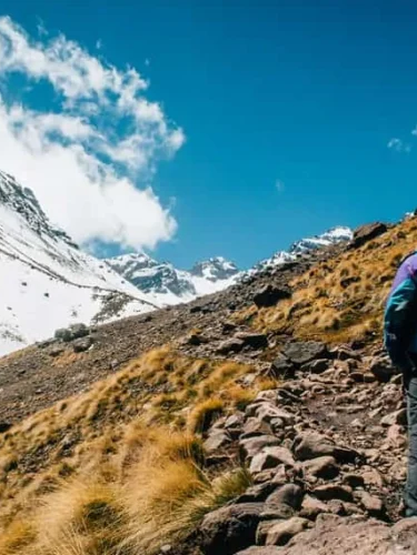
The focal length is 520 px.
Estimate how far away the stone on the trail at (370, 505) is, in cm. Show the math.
Edges: (357, 490), (384, 516)
Actual span ≈ 38.3 cm
Span in pixels = √((384 - 357)² + (516 - 490)²) = 37 px
Distance from the camera = focal length × actual span / span in pixels = 520 × 38.3 / 37 = 538.3 cm
